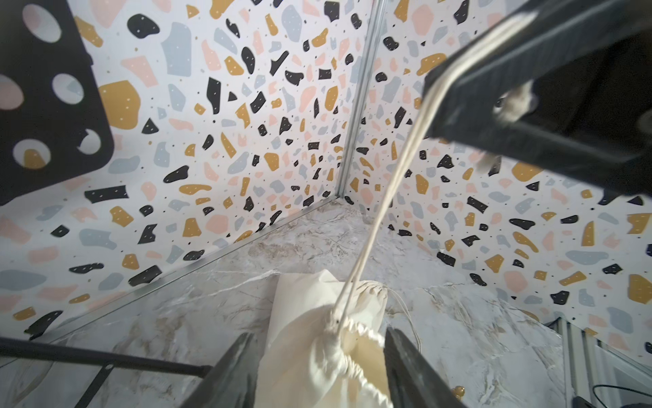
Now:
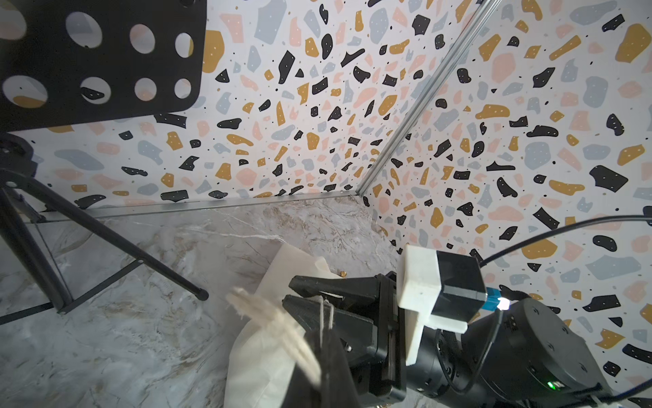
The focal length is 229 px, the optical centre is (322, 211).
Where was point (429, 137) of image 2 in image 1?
[383, 112]
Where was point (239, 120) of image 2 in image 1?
[186, 167]
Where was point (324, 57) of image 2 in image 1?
[250, 72]
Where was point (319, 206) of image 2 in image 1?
[304, 223]
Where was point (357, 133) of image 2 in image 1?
[313, 136]
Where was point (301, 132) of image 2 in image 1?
[256, 156]
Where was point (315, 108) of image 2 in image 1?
[262, 127]
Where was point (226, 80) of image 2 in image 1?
[155, 129]
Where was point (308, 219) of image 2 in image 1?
[298, 240]
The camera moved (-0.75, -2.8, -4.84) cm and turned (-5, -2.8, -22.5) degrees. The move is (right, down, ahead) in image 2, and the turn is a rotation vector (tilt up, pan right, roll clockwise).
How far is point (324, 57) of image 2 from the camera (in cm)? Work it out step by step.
Same point in image 1: (250, 72)
Lens distortion: small, but non-square pixels can throw off triangulation
Depth by eye ≈ 50.5 cm
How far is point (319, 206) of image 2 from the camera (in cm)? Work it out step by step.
Same point in image 1: (304, 223)
Lens distortion: small
With the camera's turn undone = (304, 223) rotated by (5, 2.8, 22.5) degrees = (316, 198)
Disparity in y = 198 - 206 = -8 px, too small to triangulate
Depth by eye ≈ 78.6 cm
